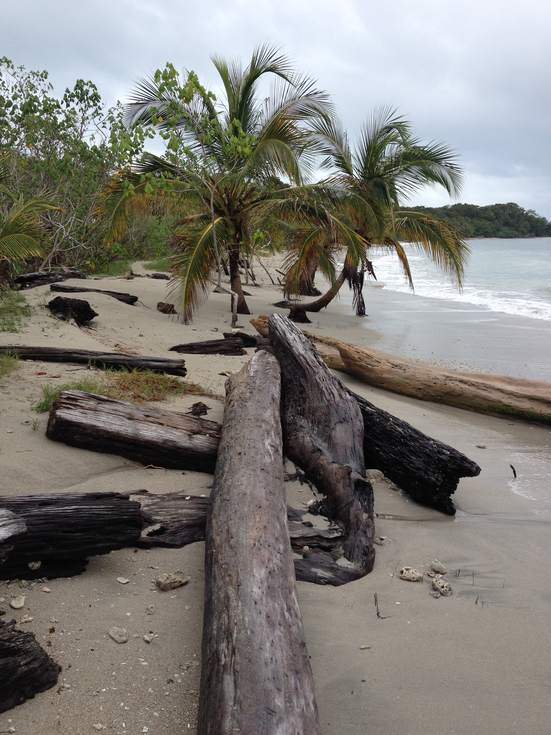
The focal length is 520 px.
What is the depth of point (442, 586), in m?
2.586
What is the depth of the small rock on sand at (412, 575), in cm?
265.8
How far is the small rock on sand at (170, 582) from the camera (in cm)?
238.7
